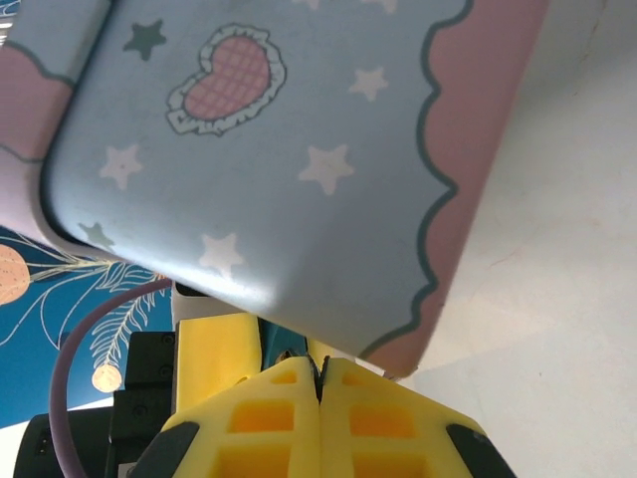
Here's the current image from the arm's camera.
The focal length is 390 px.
[INFO] nearer item, pixel (613, 396) vs pixel (617, 17): pixel (617, 17)
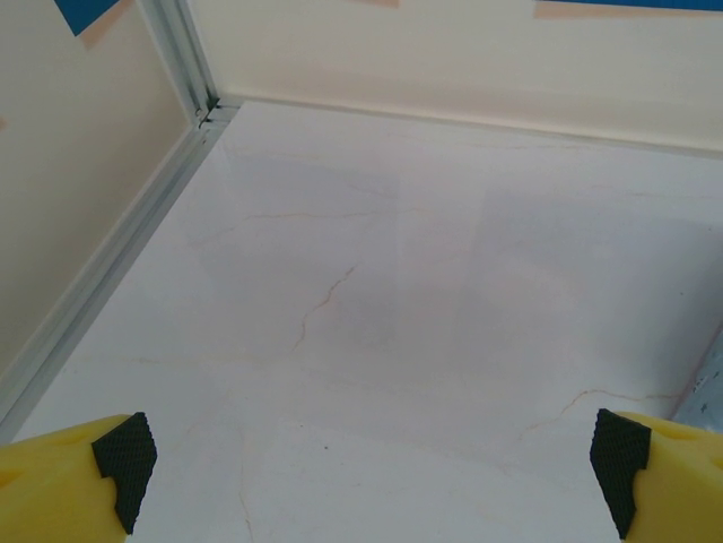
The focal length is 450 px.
[INFO] nearer item, pixel (17, 165) vs pixel (156, 177): pixel (17, 165)
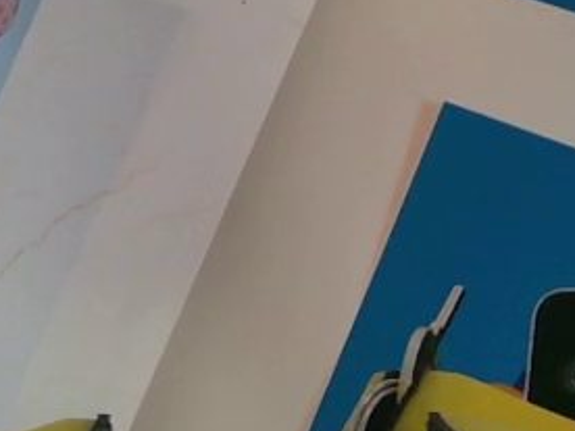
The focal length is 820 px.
[INFO] nearer item, pixel (428, 21) vs pixel (90, 5): pixel (90, 5)
